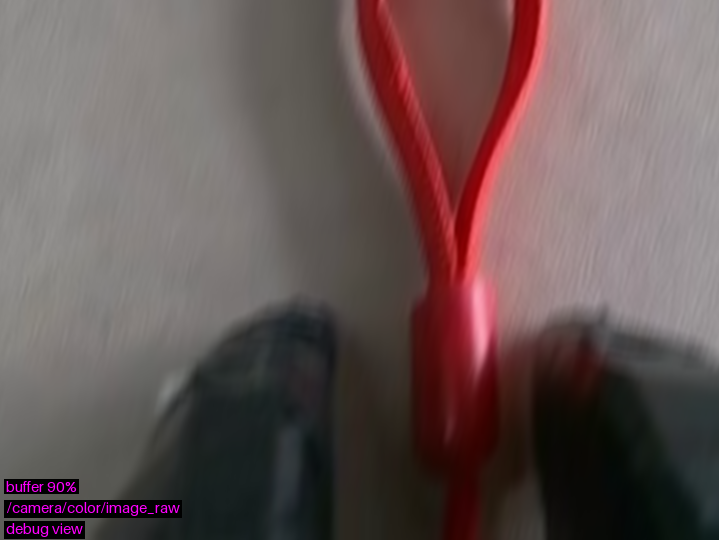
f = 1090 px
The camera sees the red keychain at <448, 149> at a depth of 11.2 centimetres.
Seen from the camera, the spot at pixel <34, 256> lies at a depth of 10.6 centimetres.
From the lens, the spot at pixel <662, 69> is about 11.5 centimetres away.
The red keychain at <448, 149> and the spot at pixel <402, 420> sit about 2.9 centimetres from each other.
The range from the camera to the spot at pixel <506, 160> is 11.0 centimetres.
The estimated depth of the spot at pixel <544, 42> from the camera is 11.5 centimetres.
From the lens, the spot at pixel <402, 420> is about 10.1 centimetres away.
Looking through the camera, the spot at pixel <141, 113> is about 11.2 centimetres away.
